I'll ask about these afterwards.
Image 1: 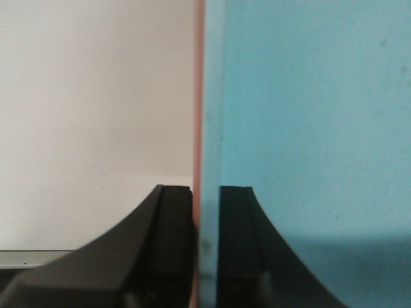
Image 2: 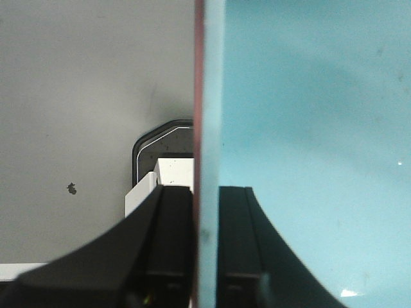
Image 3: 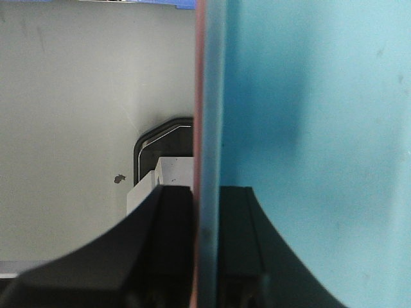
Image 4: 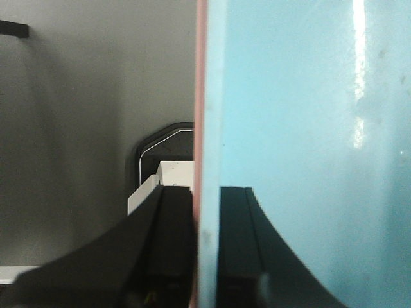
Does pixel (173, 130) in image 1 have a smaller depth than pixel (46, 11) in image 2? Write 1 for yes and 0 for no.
1
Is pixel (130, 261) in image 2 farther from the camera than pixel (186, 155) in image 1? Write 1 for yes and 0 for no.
0
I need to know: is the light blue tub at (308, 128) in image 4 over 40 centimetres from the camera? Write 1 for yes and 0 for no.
0
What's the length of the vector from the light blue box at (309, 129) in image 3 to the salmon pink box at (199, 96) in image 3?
about 7.8 centimetres
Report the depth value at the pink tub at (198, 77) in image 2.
about 8.6 centimetres
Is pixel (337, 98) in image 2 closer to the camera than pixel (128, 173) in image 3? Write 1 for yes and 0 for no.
1
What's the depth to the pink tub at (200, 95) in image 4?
about 9.7 centimetres
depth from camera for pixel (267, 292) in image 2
about 6.3 centimetres
